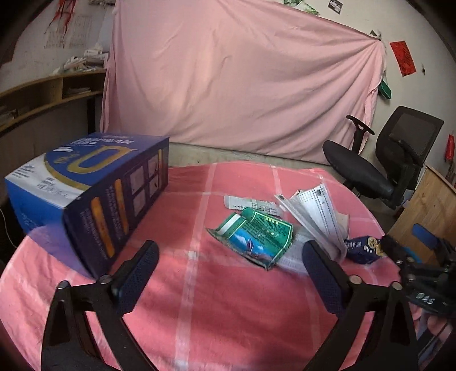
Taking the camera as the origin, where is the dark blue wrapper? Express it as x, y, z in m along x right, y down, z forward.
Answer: (0.167, 0.074, 0.165)
